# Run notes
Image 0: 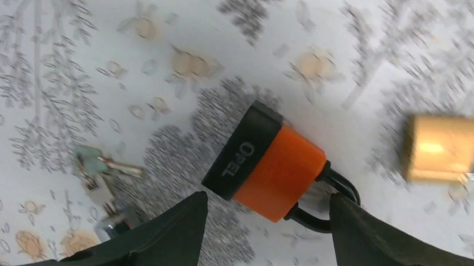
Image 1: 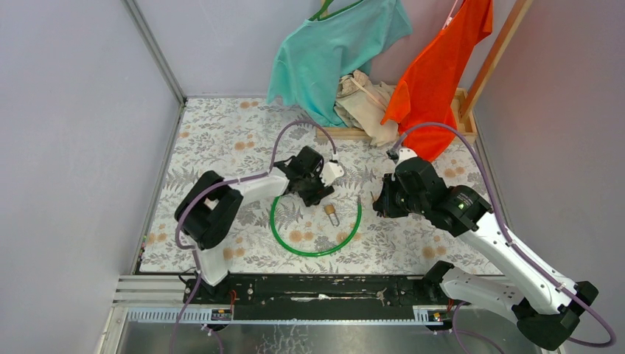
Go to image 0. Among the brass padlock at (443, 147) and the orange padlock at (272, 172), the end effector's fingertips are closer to the orange padlock.
